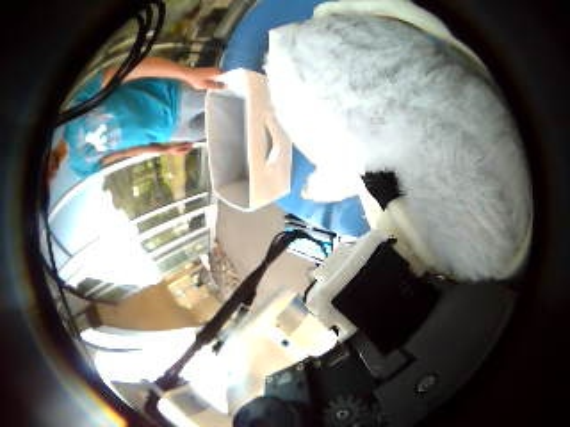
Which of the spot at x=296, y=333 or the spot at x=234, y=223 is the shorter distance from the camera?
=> The spot at x=296, y=333.
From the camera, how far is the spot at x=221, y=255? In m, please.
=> Approximately 4.13 m.
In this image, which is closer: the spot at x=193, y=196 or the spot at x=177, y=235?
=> The spot at x=193, y=196.
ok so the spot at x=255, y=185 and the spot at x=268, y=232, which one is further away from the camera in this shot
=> The spot at x=268, y=232.
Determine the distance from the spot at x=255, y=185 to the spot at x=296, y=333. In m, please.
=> Approximately 0.36 m.
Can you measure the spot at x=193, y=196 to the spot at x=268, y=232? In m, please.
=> Approximately 1.64 m.
